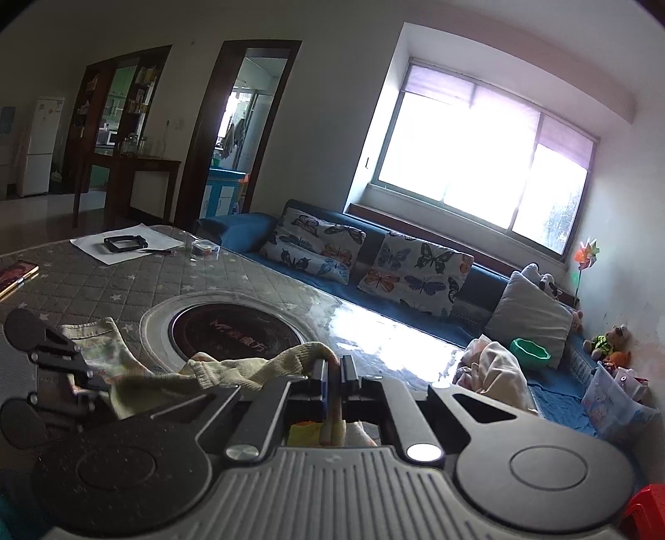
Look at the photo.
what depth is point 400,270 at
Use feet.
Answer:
6.5 ft
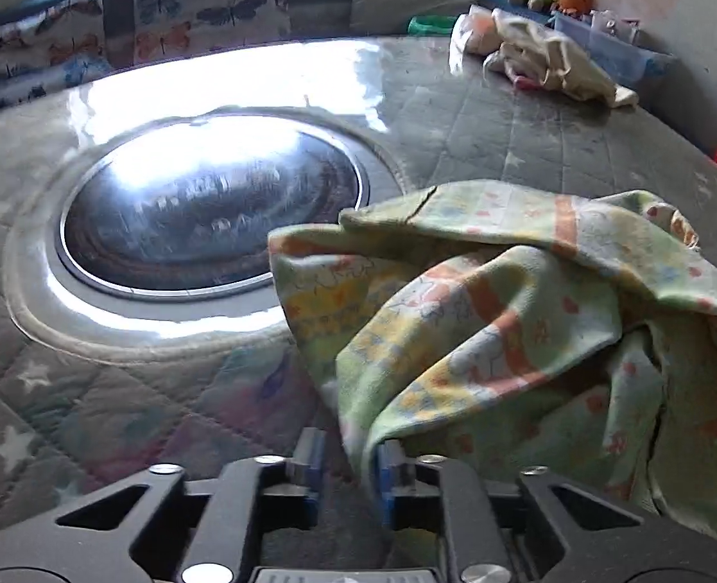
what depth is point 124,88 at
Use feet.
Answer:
1.6 ft
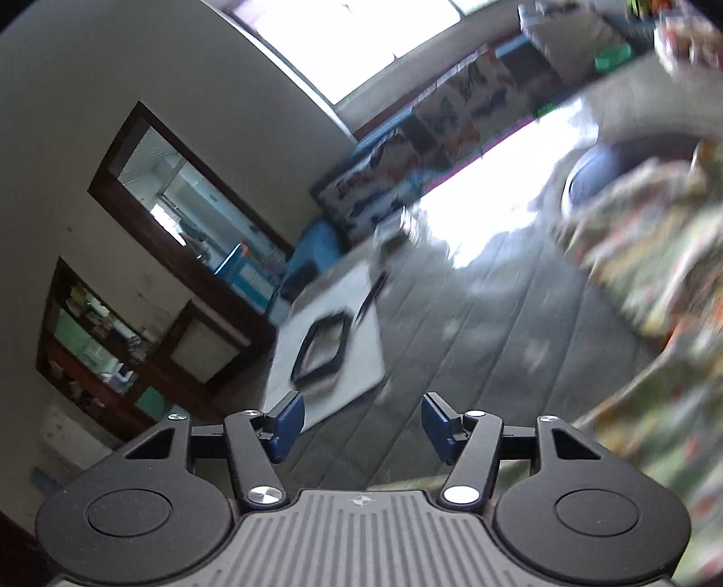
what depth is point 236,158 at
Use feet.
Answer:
6.0 ft
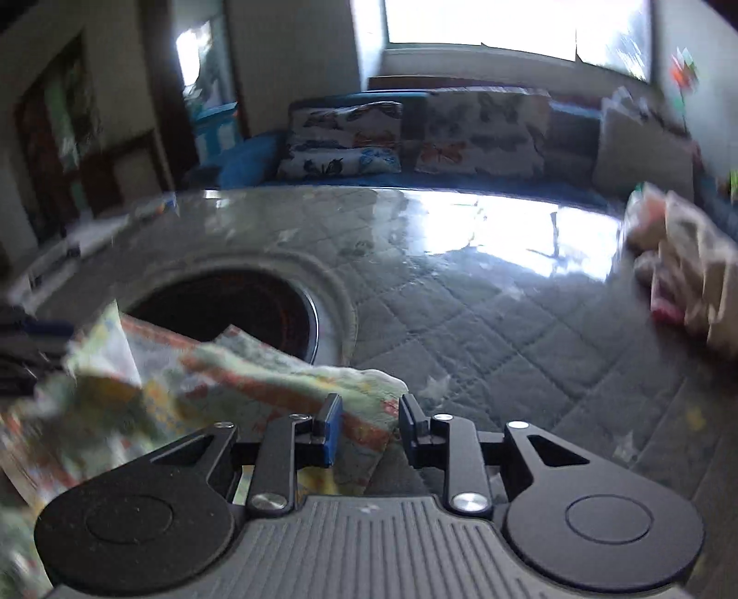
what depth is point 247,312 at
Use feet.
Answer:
0.9 ft
